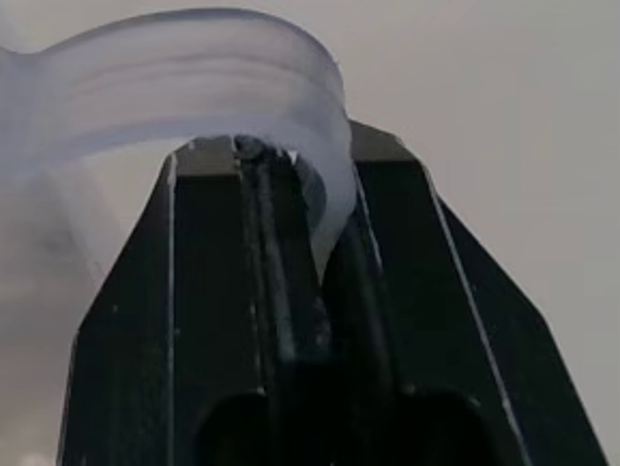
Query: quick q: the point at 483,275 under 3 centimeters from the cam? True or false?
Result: false
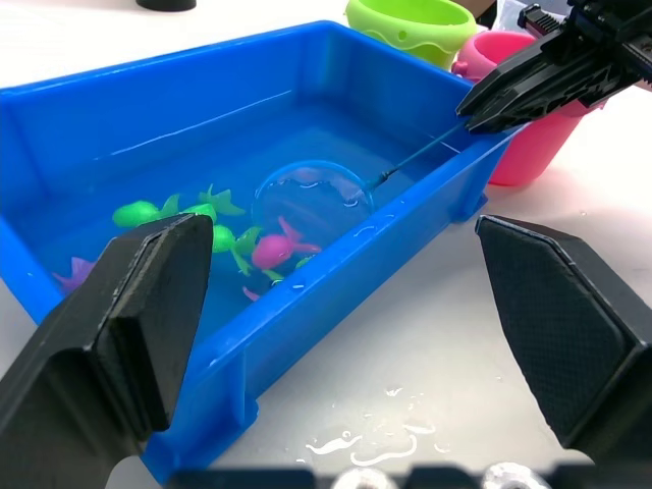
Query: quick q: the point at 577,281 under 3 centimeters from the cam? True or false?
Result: false
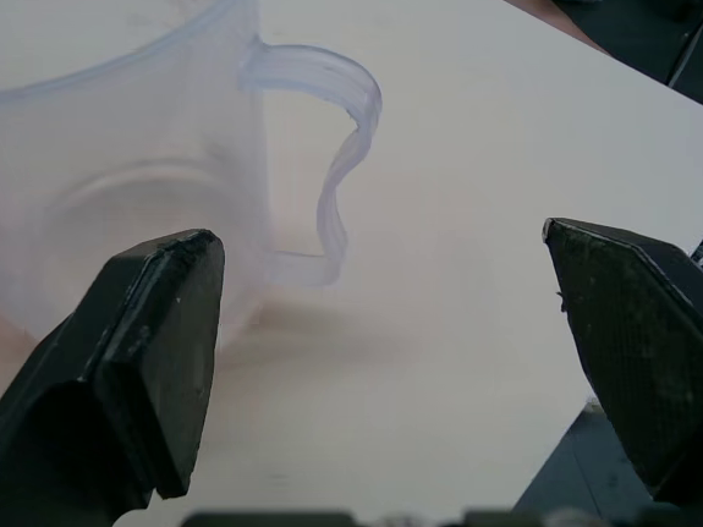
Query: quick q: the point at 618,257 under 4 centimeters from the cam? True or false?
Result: false
